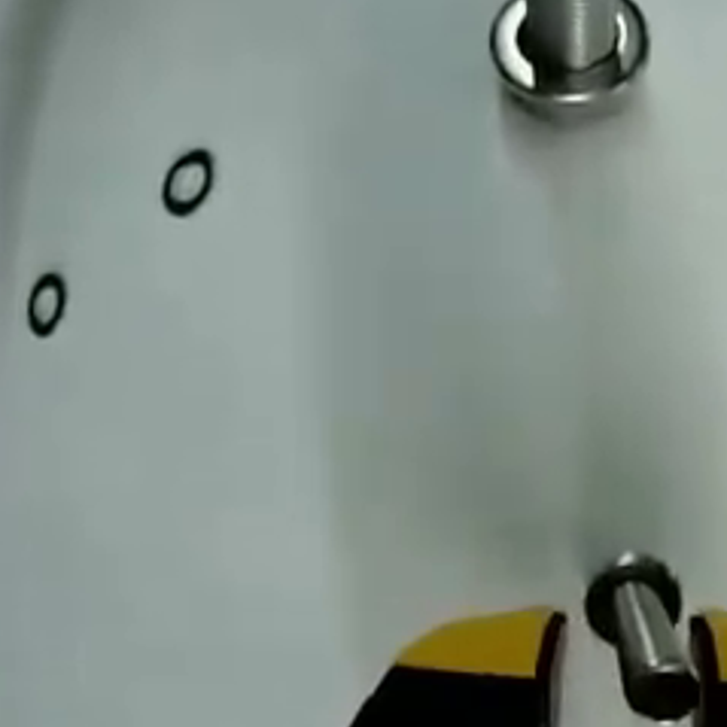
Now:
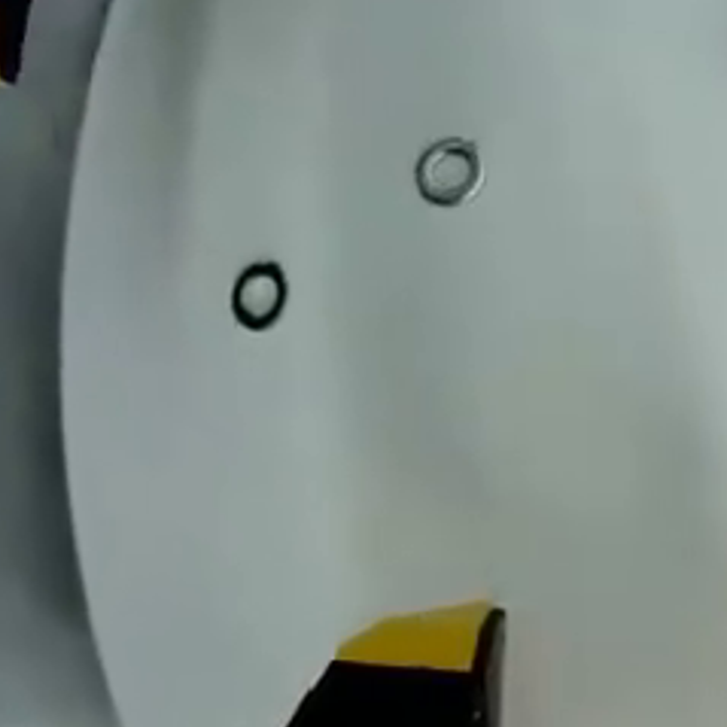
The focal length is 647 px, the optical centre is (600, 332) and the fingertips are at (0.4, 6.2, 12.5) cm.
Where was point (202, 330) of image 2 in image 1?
[10, 336]
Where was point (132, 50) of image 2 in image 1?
out of view
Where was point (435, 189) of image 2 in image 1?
[178, 198]
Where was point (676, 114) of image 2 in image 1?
[404, 109]
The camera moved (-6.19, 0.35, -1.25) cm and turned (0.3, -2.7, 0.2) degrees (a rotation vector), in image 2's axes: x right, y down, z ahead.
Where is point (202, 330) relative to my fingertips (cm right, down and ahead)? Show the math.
In image 1: (10, 336)
Lens distortion: too large to triangulate
Depth by eye: about 15.6 cm
Right of the camera: about -11.1 cm
Down from the camera: about -0.1 cm
From the fingertips = (right, down, depth) - fingertips = (-11.1, -0.1, 15.6) - (0.4, 6.2, 12.5) = (-11.5, -6.3, 3.1) cm
If I closed now, would that point be between the fingertips? no
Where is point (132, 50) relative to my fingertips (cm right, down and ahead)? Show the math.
In image 1: out of view, so can't triangulate
Depth by eye: about 18.1 cm
Right of the camera: about -17.9 cm
Down from the camera: about -10.8 cm
From the fingertips = (right, down, depth) - fingertips = (-17.9, -10.8, 18.1) - (0.4, 6.2, 12.5) = (-18.3, -17.0, 5.6) cm
If I closed now, would that point be between the fingertips? no
